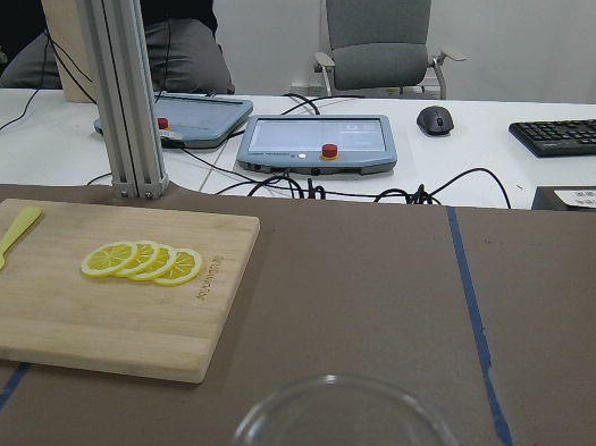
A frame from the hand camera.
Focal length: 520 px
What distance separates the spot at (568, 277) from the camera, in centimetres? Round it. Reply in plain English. The camera is separated from the spot at (568, 277) by 55 centimetres.
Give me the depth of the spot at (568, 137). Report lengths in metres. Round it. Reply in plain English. The z-distance from the camera to the spot at (568, 137) is 1.07 metres.
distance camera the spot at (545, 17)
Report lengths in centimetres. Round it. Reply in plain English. From the viewpoint of this photo, the spot at (545, 17) is 233 centimetres away.
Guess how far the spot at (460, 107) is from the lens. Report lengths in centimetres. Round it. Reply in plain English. In camera coordinates, the spot at (460, 107) has a depth of 126 centimetres.
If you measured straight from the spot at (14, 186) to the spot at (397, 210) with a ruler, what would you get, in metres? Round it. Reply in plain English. A straight line from the spot at (14, 186) to the spot at (397, 210) would be 0.52 metres long.
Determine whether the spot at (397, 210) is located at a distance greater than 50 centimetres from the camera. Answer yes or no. Yes
